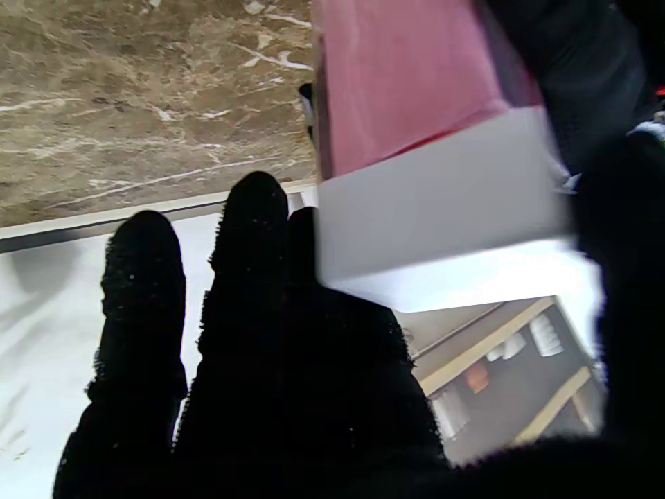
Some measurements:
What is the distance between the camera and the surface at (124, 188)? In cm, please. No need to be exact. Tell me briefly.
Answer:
Around 44 centimeters.
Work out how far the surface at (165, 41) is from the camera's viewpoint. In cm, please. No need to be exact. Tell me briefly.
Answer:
26 centimeters from the camera.
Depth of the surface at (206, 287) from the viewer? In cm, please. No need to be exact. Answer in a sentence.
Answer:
Its depth is about 60 centimeters.
